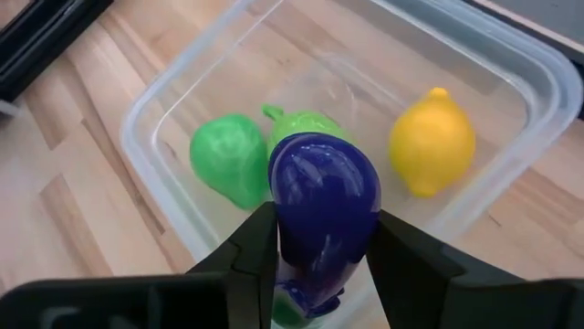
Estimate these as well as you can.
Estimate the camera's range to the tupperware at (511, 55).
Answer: 131 mm.
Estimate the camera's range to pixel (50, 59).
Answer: 326 mm.
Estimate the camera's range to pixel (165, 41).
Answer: 286 mm.
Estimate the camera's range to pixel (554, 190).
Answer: 163 mm.
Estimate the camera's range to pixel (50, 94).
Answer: 313 mm.
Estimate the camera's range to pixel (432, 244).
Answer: 75 mm.
